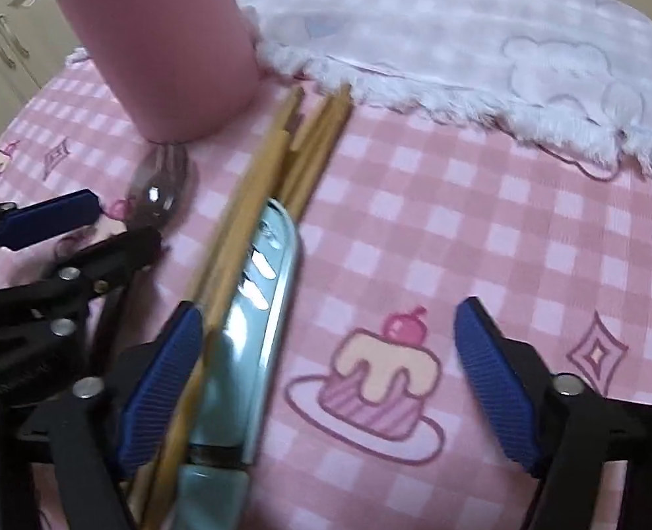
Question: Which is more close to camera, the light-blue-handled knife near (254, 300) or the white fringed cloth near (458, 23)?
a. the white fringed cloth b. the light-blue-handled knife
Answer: b.

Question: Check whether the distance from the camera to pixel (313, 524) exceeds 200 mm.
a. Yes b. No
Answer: b.

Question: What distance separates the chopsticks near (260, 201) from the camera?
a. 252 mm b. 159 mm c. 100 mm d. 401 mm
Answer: b.

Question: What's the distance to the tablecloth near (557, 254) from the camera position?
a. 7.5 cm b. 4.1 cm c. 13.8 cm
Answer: c.

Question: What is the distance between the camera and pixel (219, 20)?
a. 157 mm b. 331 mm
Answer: a.

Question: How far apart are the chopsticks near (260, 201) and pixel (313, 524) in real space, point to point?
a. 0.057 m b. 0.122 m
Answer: b.

